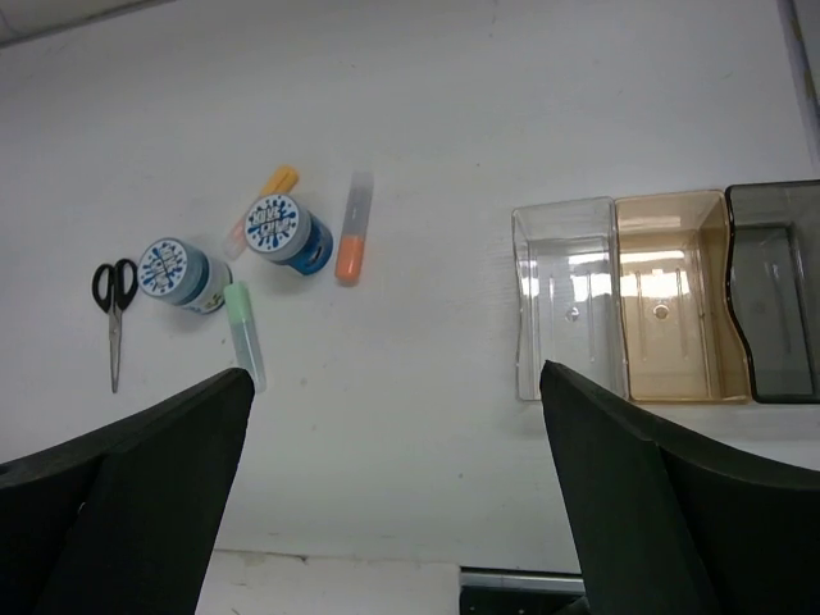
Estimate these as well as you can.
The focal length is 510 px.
the dark grey box at 774,291 forward separation from the fingertips along the gripper's axis (meters)	0.191
the dark grey box at 774,291 horizontal offset from tool tip (meters)	0.301 to the right
